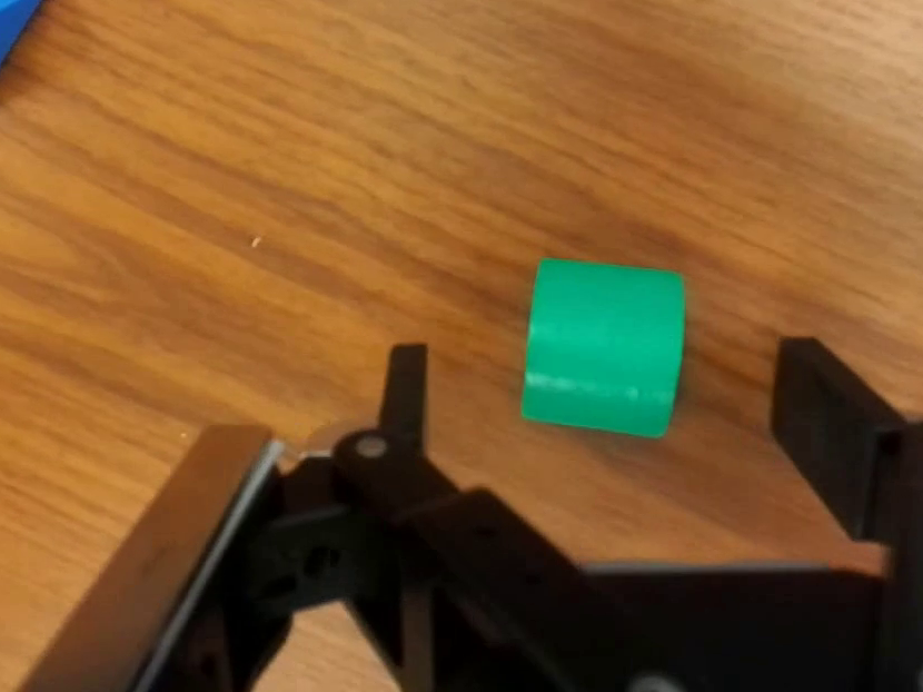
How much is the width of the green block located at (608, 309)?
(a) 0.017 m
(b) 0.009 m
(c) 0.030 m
c
